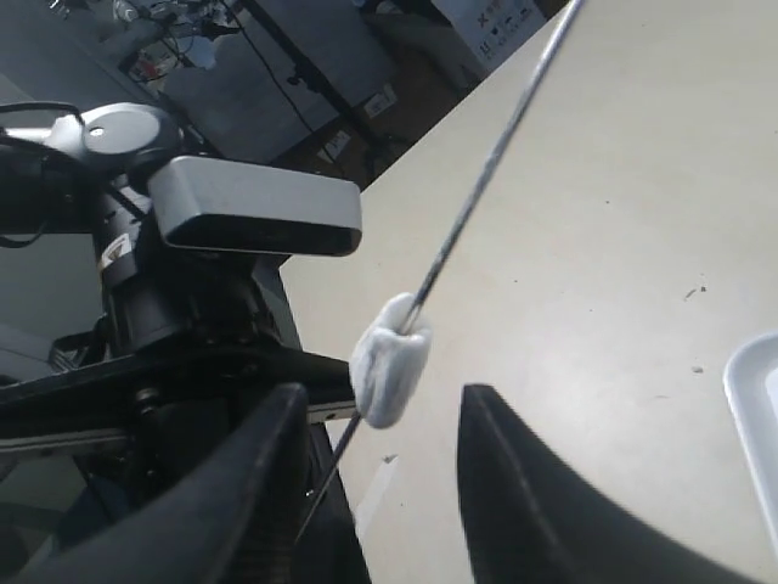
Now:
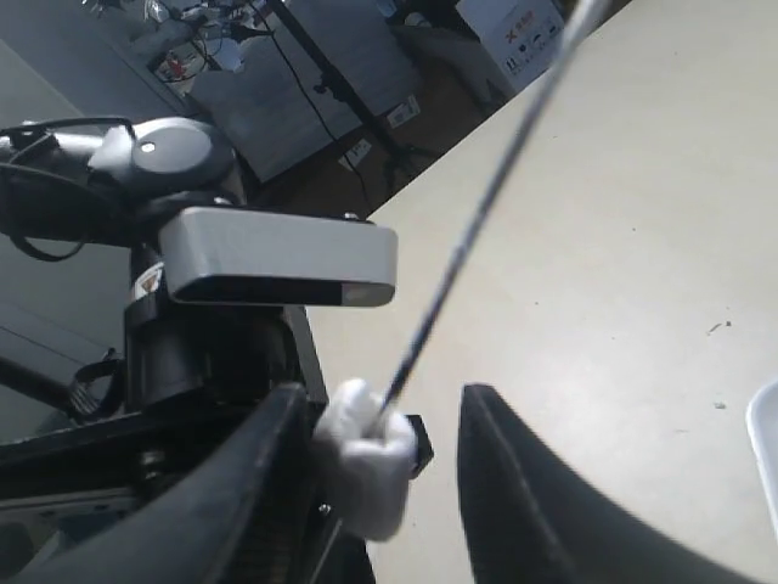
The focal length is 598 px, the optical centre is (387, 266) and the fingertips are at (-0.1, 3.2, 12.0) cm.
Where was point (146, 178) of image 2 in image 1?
[100, 158]
